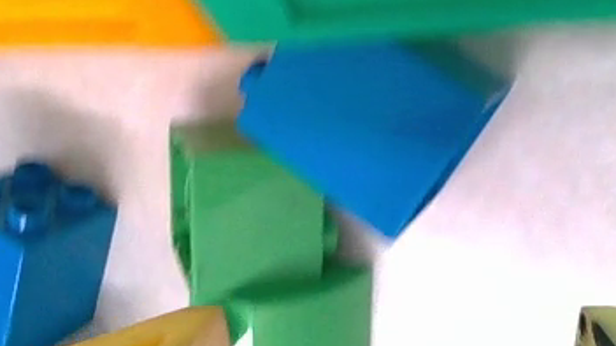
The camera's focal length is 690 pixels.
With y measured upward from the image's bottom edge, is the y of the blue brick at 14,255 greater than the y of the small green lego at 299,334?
yes

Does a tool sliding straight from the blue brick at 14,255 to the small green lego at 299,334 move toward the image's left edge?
no

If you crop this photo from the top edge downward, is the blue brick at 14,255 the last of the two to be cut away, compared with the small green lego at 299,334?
no

